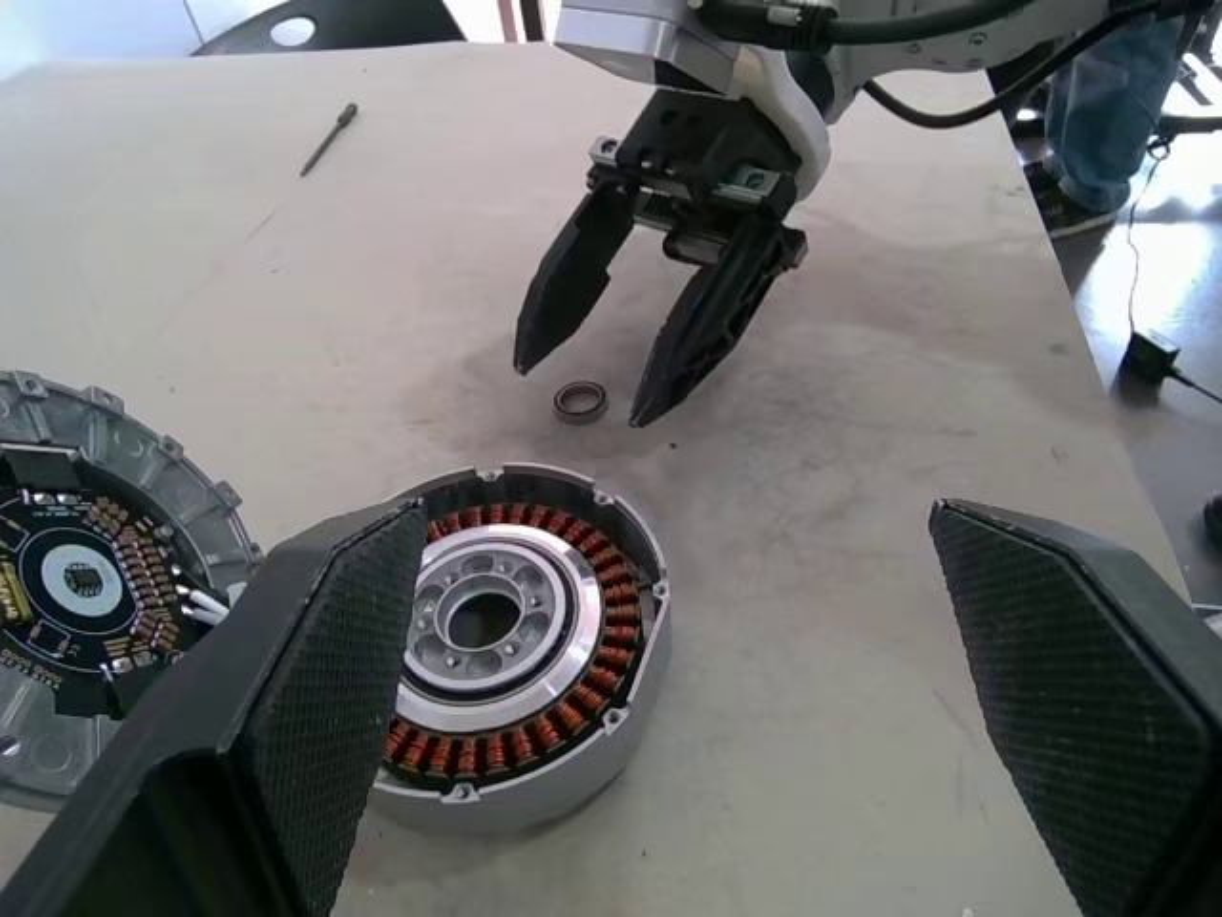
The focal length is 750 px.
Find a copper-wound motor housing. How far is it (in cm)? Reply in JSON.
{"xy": [537, 654], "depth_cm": 17.5}
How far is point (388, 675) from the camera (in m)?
0.090
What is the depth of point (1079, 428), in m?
0.250
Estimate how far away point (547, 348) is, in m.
0.263
